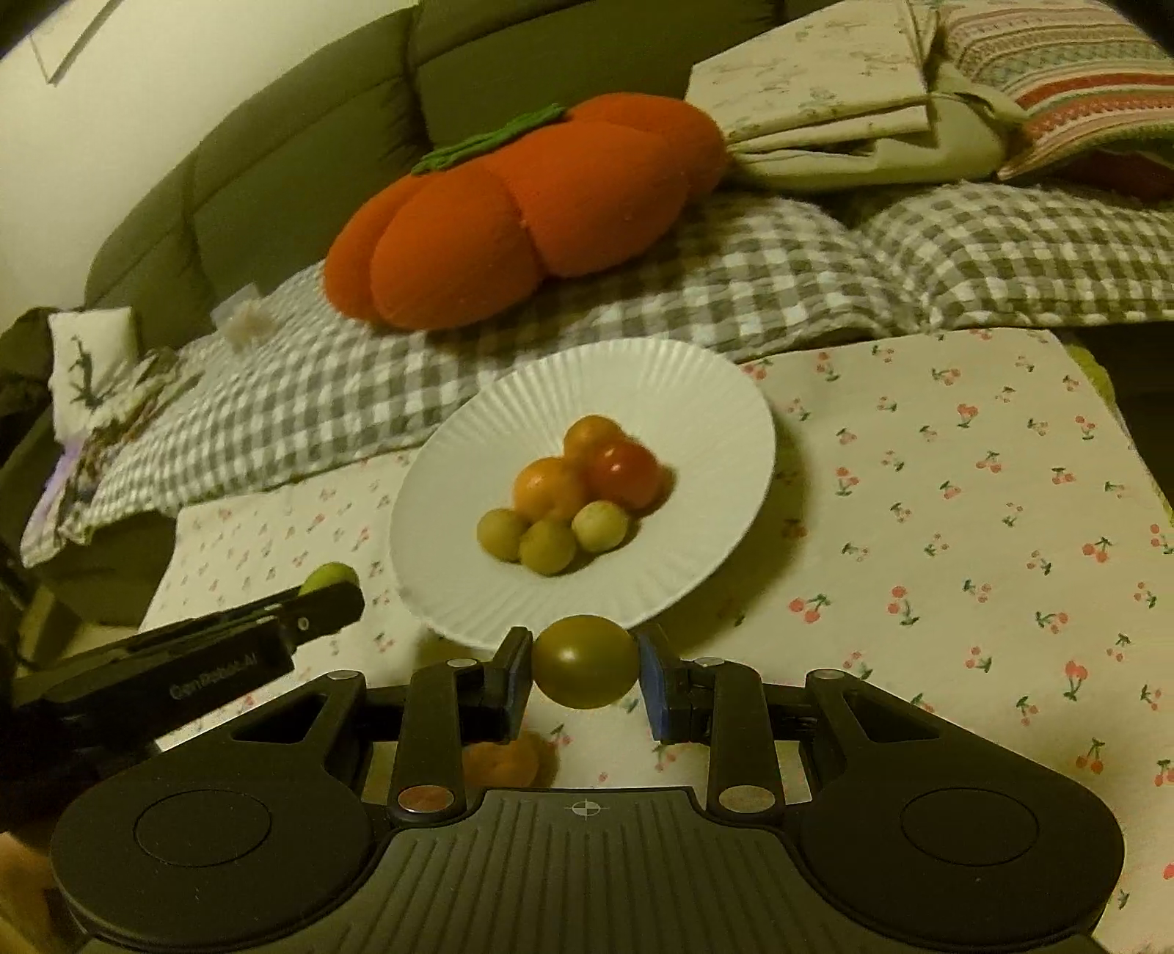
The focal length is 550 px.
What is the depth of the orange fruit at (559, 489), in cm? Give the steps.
Actual size ≈ 3.9 cm
Edges: (513, 489), (586, 489)
Apparent size = 586 − 513 = 73 px
Depth = focal length × actual size ÷ apparent size = 550 × 3.9 ÷ 73 = 29.4 cm
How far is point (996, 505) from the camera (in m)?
0.216
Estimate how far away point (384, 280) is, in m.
0.344
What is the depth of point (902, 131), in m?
0.318
